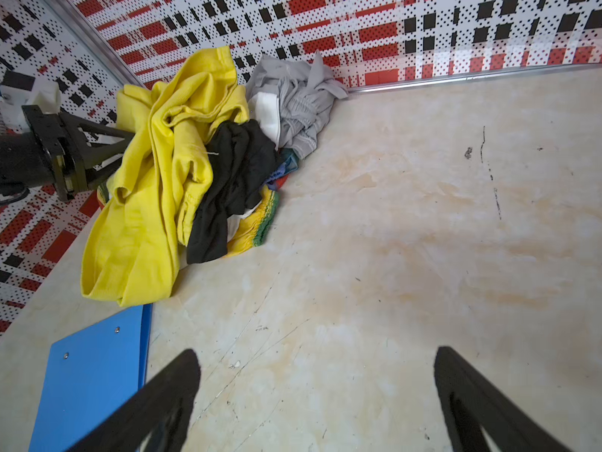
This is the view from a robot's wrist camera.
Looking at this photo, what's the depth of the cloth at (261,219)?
About 14.9 inches.
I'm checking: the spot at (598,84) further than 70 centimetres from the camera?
Nope.
